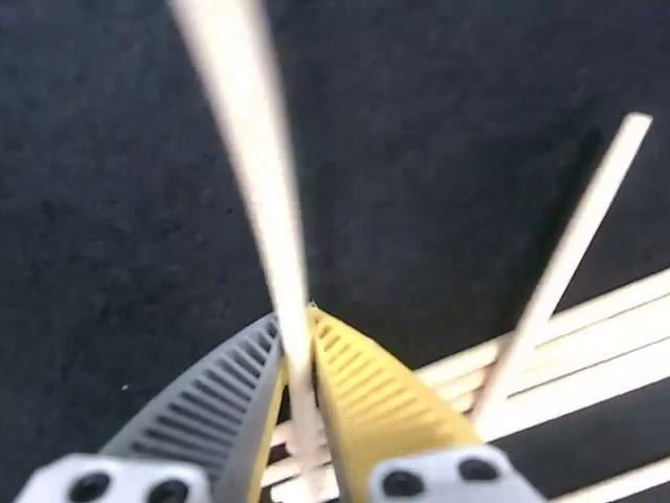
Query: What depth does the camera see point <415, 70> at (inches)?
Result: Estimated at 5.1 inches.
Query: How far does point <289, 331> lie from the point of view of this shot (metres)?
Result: It's roughly 0.123 metres from the lens.
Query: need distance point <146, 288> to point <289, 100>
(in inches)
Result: 2.8 inches or so.
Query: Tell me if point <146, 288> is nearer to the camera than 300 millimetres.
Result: yes
